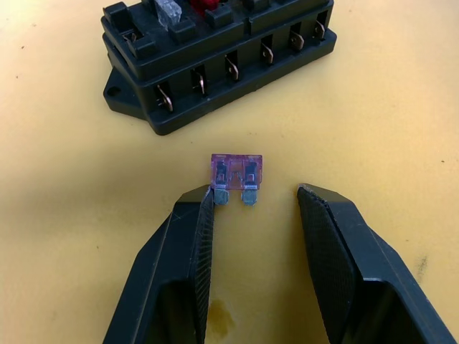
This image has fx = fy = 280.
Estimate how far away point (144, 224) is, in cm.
10.0
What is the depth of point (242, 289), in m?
0.089
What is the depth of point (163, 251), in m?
0.065
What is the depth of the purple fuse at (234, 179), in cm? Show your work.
Real span: about 1.8 cm
Edge pixels: (211, 179), (261, 180)
Span in pixels = sqrt((261 - 211)^2 + (180 - 179)^2) = 50 px
Depth = focal length * real span / span in pixels = 280 * 1.8 / 50 = 10.1 cm
